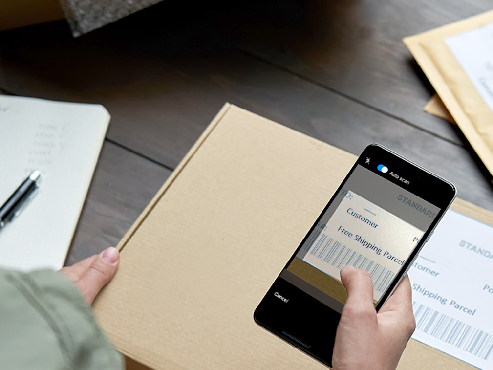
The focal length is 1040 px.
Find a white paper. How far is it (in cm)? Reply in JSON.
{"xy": [487, 296], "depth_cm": 81.9}
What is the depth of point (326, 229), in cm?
76.7
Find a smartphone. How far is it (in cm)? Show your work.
Location: (357, 241)
Edge pixels: (280, 337), (423, 168)
Apparent size = sqrt((423 - 280)**2 + (337 - 168)**2) = 221 px
Actual size ~ 16.1 cm
Distance from the camera = focal length * actual size / apparent size = 1040 * 16.1 / 221 = 75.8 cm
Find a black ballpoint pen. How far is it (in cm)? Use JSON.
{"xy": [8, 210], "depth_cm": 91.4}
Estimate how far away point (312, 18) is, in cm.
108.9
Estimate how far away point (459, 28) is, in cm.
106.7
